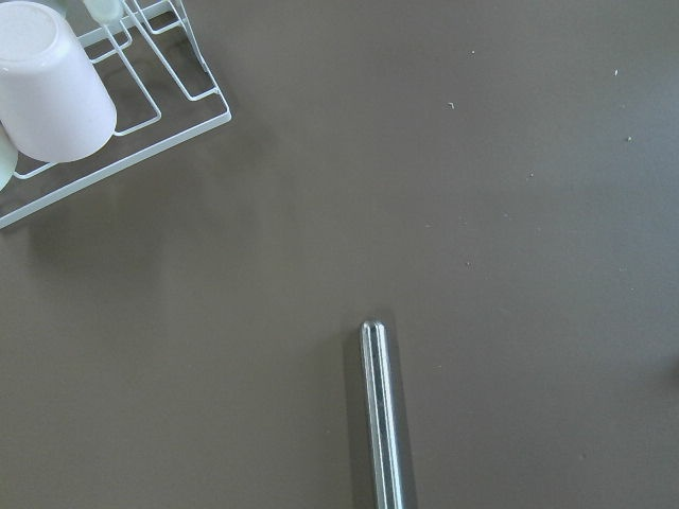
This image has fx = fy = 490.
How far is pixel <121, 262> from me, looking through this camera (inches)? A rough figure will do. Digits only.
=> 17
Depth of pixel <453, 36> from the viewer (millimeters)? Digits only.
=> 491
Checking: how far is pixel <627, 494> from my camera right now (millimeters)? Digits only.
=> 415
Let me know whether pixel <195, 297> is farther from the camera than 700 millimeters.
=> No
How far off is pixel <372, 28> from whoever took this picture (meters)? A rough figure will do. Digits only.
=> 0.49
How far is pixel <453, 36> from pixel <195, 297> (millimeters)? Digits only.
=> 354
